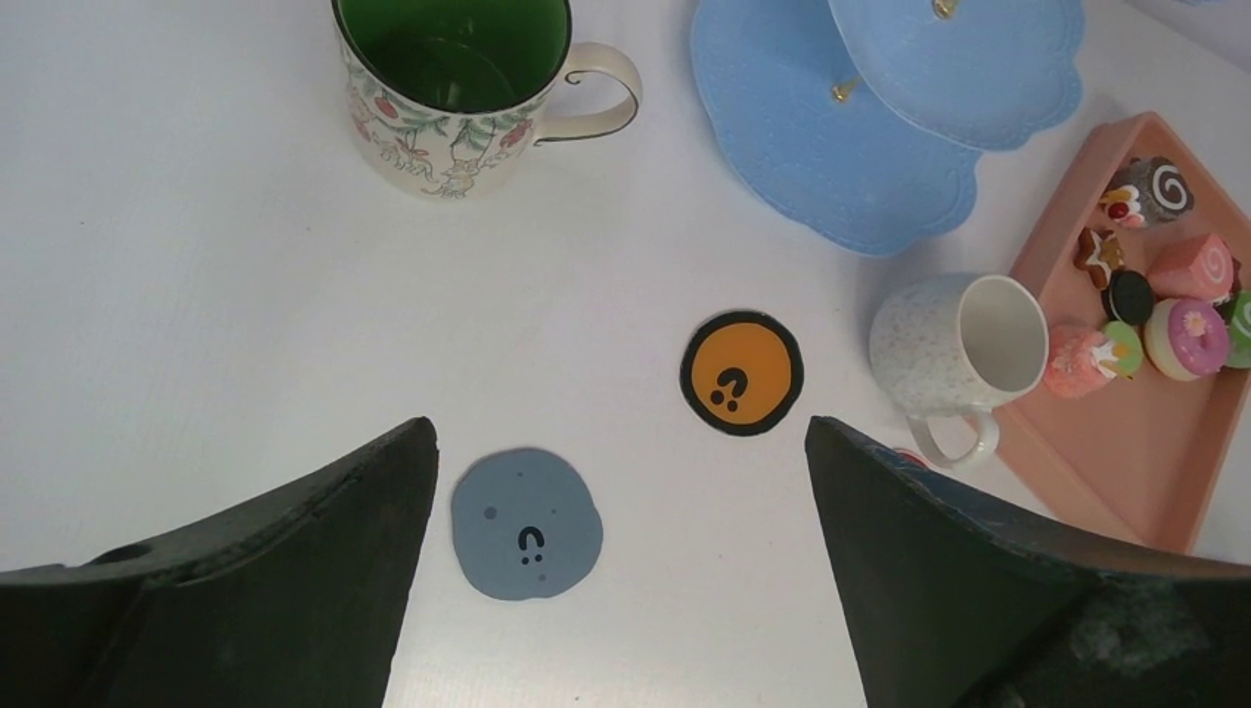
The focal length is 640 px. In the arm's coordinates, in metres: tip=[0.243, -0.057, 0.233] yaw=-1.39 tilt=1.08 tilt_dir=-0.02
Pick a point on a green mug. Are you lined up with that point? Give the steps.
Green mug: at (450, 89)
Where the gripper would land if lowered straight down: (490, 450)
Gap right in the image ≈ -0.031 m
Gap up in the image ≈ 0.212 m
Image right, in the arm's axes = (cos(yaw), sin(yaw)) = (cos(-1.39), sin(-1.39)) = (0.180, -0.984)
Image up, in the arm's axes = (-sin(yaw), cos(yaw)) = (0.984, 0.180)
Move = gap right · image right + gap up · image up = -0.031 · (0.180, -0.984) + 0.212 · (0.984, 0.180) = (0.203, 0.069) m
New position = tip + move = (0.243, -0.057) + (0.203, 0.069) = (0.446, 0.012) m
Length of the move = √(0.203² + 0.069²) = 0.214 m
Lined up (within 0.02 m)? 0.214 ≥ 0.02, so no
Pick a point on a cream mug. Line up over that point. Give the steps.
Cream mug: at (959, 347)
Where the gripper would land if lowered straight down: (490, 450)
Gap right in the image ≈ 0.262 m
Gap up in the image ≈ 0.059 m
Image right, in the arm's axes = (cos(yaw), sin(yaw)) = (cos(-1.39), sin(-1.39)) = (0.180, -0.984)
Image up, in the arm's axes = (-sin(yaw), cos(yaw)) = (0.984, 0.180)
Move = gap right · image right + gap up · image up = 0.262 · (0.180, -0.984) + 0.059 · (0.984, 0.180) = (0.105, -0.247) m
New position = tip + move = (0.243, -0.057) + (0.105, -0.247) = (0.348, -0.304) m
Length of the move = √(0.105² + (-0.247)²) = 0.268 m
Lined up already (within 0.02 m)? 0.268 ≥ 0.02, so no
